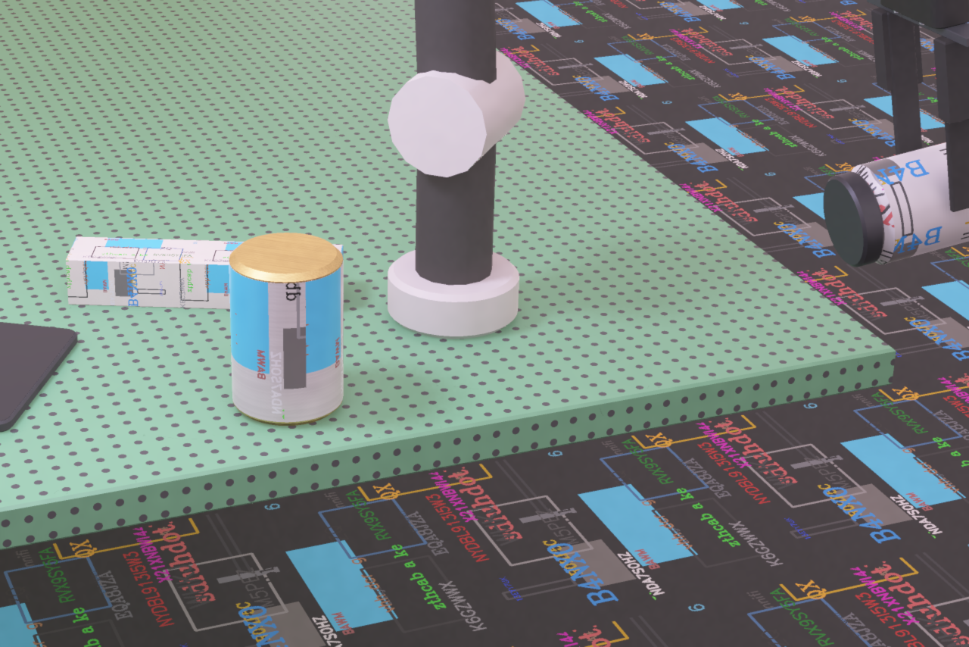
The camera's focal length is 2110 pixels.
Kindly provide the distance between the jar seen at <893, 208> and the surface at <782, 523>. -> The distance from the jar seen at <893, 208> to the surface at <782, 523> is 130 cm.
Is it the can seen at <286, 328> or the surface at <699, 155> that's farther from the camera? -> When the can seen at <286, 328> and the surface at <699, 155> are compared by camera distance, the farther is the surface at <699, 155>.
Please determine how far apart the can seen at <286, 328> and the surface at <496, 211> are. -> The actual distance between the can seen at <286, 328> and the surface at <496, 211> is close to 41 cm.
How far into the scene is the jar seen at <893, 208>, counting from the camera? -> The range from the camera to the jar seen at <893, 208> is 134 cm.
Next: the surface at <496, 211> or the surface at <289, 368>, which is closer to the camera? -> Of the surface at <496, 211> and the surface at <289, 368>, the camera is closer to the surface at <289, 368>.
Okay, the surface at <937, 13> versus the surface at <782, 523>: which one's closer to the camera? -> From the camera's viewpoint, the closer of the surface at <937, 13> and the surface at <782, 523> is the surface at <937, 13>.
